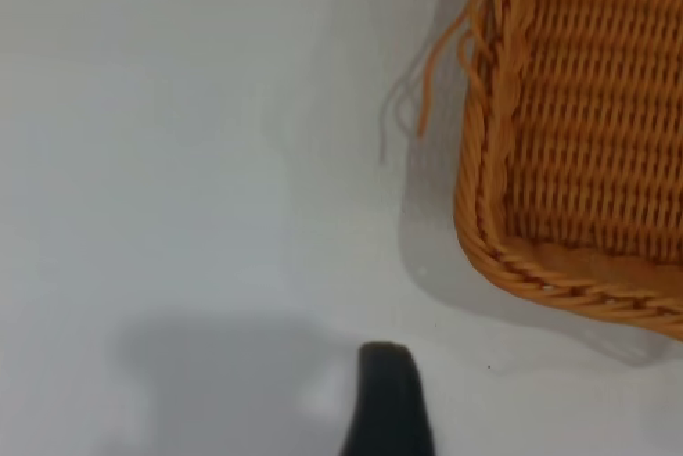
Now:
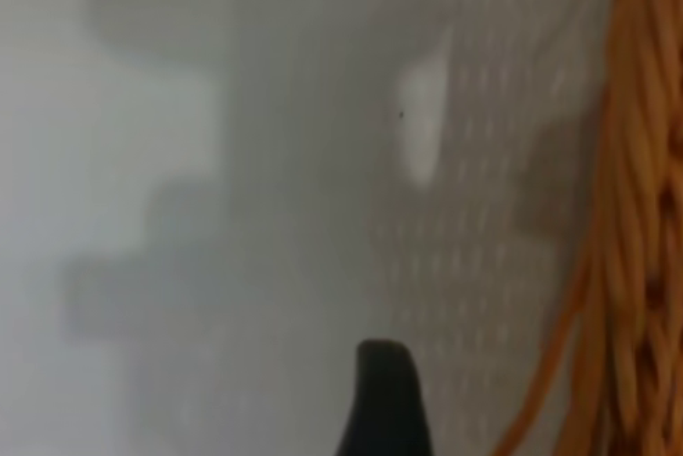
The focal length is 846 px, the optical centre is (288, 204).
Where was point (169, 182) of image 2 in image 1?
[319, 19]
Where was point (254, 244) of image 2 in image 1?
[357, 55]
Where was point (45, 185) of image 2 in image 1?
[257, 13]
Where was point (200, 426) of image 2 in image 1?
[316, 144]
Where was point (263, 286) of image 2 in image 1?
[360, 76]
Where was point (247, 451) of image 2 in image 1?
[339, 160]
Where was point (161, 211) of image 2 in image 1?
[313, 33]
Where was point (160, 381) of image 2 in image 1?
[299, 117]
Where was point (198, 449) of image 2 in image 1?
[313, 156]
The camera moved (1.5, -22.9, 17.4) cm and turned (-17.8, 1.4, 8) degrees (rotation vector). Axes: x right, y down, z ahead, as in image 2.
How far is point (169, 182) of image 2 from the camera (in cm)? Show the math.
Match in image 1: (319, 19)
Lens distortion: small
With the camera's turn undone = (319, 19) rotated by (17.8, -1.4, -8) degrees = (251, -288)
Disparity in y = -288 − 182 = -470 px
Pixels from centre = -288 − 204 = -492 px
Depth = (focal length × move down − pixels from centre × move ahead) ÷ disparity = (846 × (-22.9) − (-492) × 17.4) ÷ (-470) = (-19373.4 − (-8560.8)) ÷ (-470) = -10812.6 ÷ (-470) = 23.0 cm
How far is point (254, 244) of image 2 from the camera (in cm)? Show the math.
Match in image 1: (357, 55)
Lens distortion: small
With the camera's turn undone = (357, 55) rotated by (17.8, -1.4, -8) degrees = (299, -249)
Disparity in y = -249 − 244 = -493 px
Pixels from centre = -249 − 204 = -453 px
Depth = (focal length × move down − pixels from centre × move ahead) ÷ disparity = (846 × (-22.9) − (-453) × 17.4) ÷ (-493) = (-19373.4 − (-7882.2)) ÷ (-493) = -11491.2 ÷ (-493) = 23.3 cm
